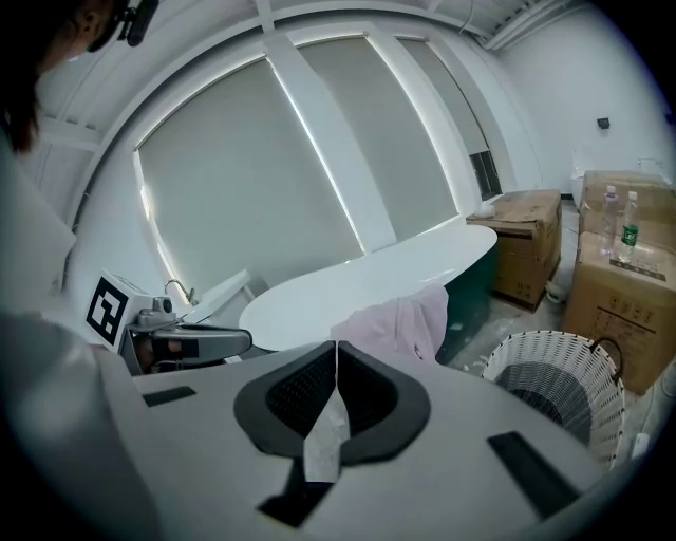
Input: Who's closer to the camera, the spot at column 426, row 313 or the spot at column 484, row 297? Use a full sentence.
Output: It looks like the spot at column 426, row 313 is nearer.
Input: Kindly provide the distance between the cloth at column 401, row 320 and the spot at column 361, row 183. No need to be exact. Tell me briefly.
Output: Looks like 36 inches.
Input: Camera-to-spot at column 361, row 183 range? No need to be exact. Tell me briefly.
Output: Looks like 38 inches.
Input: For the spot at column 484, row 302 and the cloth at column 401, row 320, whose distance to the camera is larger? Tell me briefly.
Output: That's the spot at column 484, row 302.
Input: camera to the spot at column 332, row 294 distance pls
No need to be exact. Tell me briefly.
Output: The spot at column 332, row 294 sits about 39 inches away.
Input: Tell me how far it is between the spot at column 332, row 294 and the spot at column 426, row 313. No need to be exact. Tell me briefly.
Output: ~26 inches
